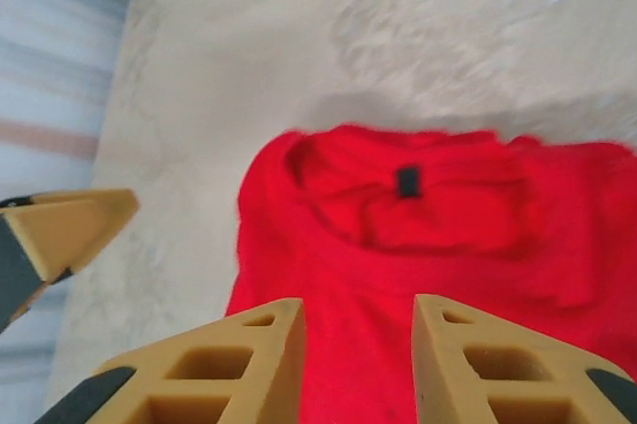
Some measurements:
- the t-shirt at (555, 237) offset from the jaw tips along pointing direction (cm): 8
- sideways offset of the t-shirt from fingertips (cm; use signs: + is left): -8
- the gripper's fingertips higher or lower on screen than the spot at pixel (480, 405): higher
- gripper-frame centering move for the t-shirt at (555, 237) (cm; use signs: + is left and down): -8, 4
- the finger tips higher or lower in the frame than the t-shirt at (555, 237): lower
